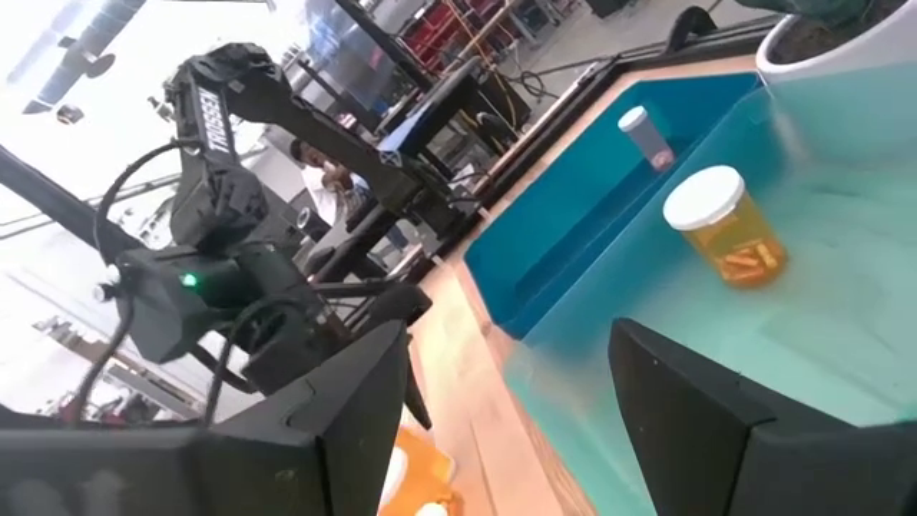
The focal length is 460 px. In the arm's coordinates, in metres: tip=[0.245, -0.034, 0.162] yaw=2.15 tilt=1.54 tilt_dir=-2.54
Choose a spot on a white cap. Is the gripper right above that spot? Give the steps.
White cap: at (702, 199)
Where the gripper would land: below the picture
Offset right in the picture ≈ 0.085 m
Offset up in the picture ≈ 0.166 m
Picture right, in the arm's axes = (cos(yaw), sin(yaw)) = (cos(2.15), sin(2.15)) = (-0.547, 0.837)
Picture up, in the arm's axes = (-sin(yaw), cos(yaw)) = (-0.837, -0.547)
Move = offset right × picture right + offset up × picture up = 0.085 × (-0.547, 0.837) + 0.166 × (-0.837, -0.547) = (-0.185, -0.020) m
New position = tip + move = (0.245, -0.034) + (-0.185, -0.020) = (0.060, -0.054) m
Distance to move = √((-0.185)² + (-0.020)²) = 0.186 m
Lined up (within 0.02 m)? 0.186 ≥ 0.02, so no
